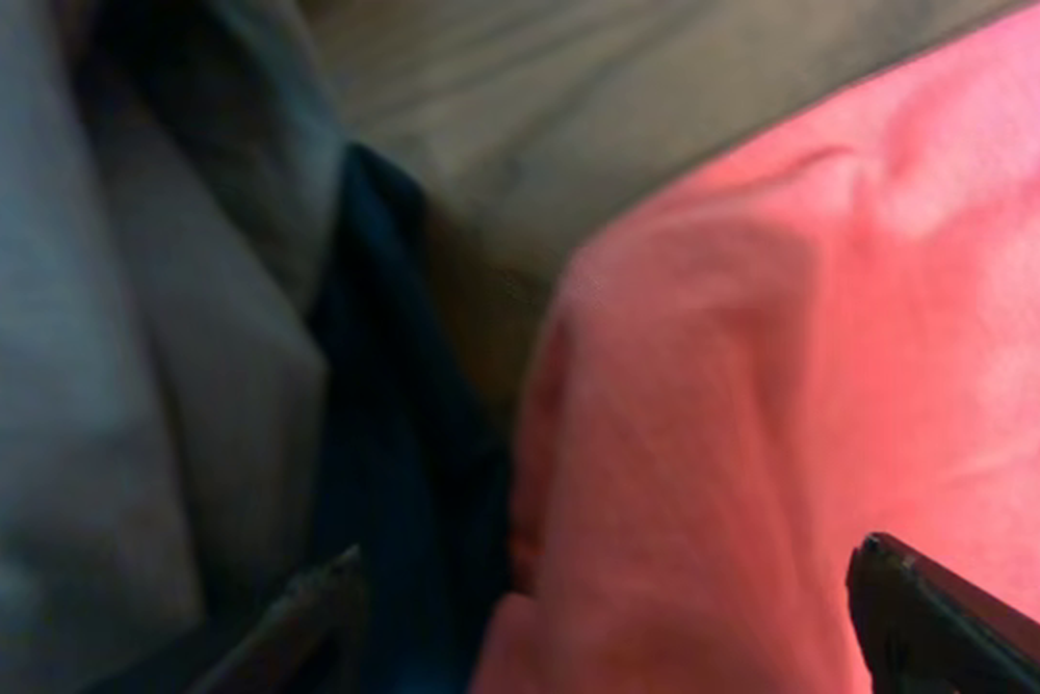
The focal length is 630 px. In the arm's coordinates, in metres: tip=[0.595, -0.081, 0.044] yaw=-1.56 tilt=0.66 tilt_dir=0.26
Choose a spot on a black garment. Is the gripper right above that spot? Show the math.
Black garment: at (411, 492)
Going straight down, the gripper lands at: (617, 559)
Error right in the image: about -0.041 m
Error up in the image: about 0.010 m
Image right, in the arm's axes = (cos(yaw), sin(yaw)) = (cos(-1.56), sin(-1.56)) = (0.011, -1.000)
Image up, in the arm's axes = (-sin(yaw), cos(yaw)) = (1.000, 0.011)
Move = error right * image right + error up * image up = -0.041 * (0.011, -1.000) + 0.010 * (1.000, 0.011) = (0.010, 0.041) m
Goal = tip + move = (0.595, -0.081) + (0.010, 0.041) = (0.605, -0.040) m
Distance to move = sqrt(0.010^2 + 0.041^2) = 0.042 m
Lined up (within 0.02 m)? 0.042 >= 0.02, so no
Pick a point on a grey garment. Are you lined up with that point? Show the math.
Grey garment: at (151, 228)
Going straight down, the gripper lands at: (617, 559)
Error right in the image: about -0.053 m
Error up in the image: about 0.046 m
Image right, in the arm's axes = (cos(yaw), sin(yaw)) = (cos(-1.56), sin(-1.56)) = (0.011, -1.000)
Image up, in the arm's axes = (-sin(yaw), cos(yaw)) = (1.000, 0.011)
Move = error right * image right + error up * image up = -0.053 * (0.011, -1.000) + 0.046 * (1.000, 0.011) = (0.045, 0.054) m
Goal = tip + move = (0.595, -0.081) + (0.045, 0.054) = (0.640, -0.027) m
Distance to move = sqrt(0.045^2 + 0.054^2) = 0.070 m
Lined up (within 0.02 m)? 0.070 >= 0.02, so no
